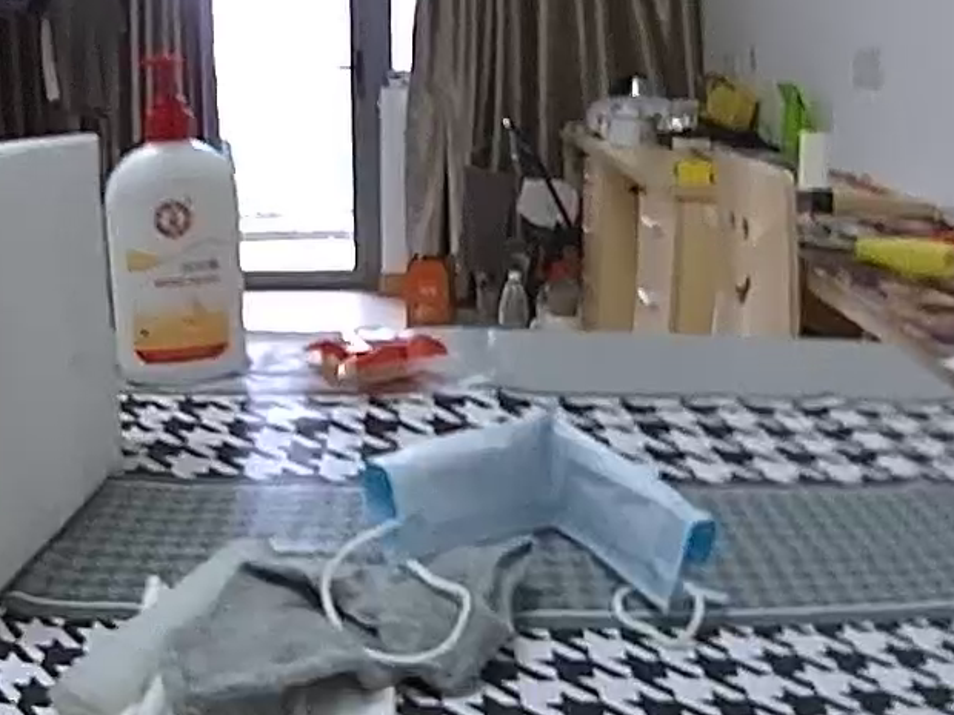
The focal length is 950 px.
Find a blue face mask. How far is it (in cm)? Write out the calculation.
Pixel: (496, 483)
Opposite edges: (374, 463), (716, 533)
Apparent size = √((716 - 374)² + (533 - 463)²) = 349 px
Actual size ≈ 12.0 cm
Distance from the camera = focal length · actual size / apparent size = 950 · 12.0 / 349 = 32.7 cm
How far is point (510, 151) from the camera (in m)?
3.359
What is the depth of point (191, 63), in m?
3.599
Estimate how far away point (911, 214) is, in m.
1.606
